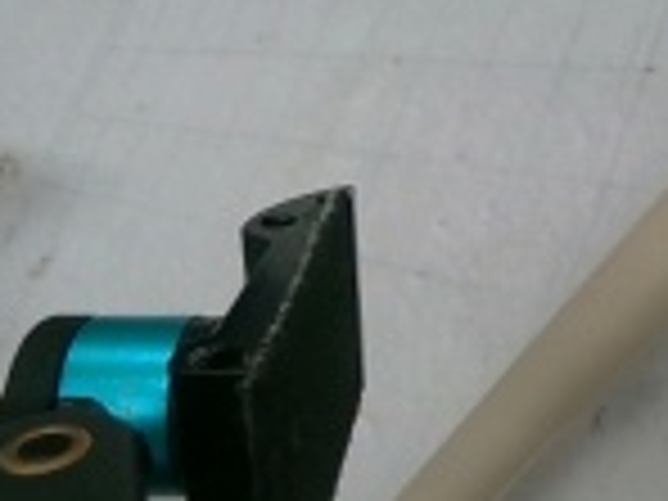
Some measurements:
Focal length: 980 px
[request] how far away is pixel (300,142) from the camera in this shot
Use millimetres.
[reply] 238 mm or so.
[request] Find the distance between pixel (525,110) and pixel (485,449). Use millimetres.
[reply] The distance is about 68 mm.
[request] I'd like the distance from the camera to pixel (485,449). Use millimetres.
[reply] Roughly 169 mm from the viewpoint.
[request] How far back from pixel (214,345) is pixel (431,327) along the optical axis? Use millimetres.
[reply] Roughly 111 mm farther from the camera.
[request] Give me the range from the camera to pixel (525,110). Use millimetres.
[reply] Its depth is about 193 mm.
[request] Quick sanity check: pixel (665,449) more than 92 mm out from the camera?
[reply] Yes
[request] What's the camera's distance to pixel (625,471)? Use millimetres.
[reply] That's 151 mm.
